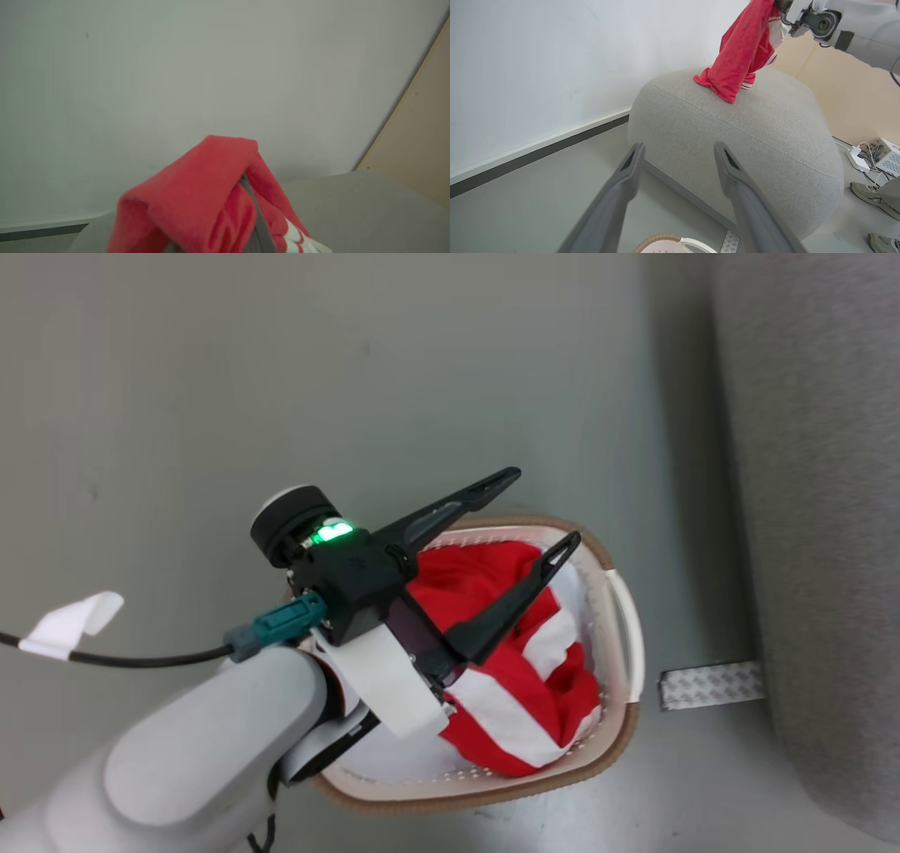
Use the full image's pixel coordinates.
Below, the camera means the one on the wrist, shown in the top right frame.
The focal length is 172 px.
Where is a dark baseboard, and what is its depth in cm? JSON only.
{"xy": [538, 154], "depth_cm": 52.4}
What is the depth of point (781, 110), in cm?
44.9
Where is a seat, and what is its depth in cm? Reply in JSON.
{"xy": [759, 140], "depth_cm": 38.0}
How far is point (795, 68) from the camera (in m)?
1.224
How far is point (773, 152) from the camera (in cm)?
36.3
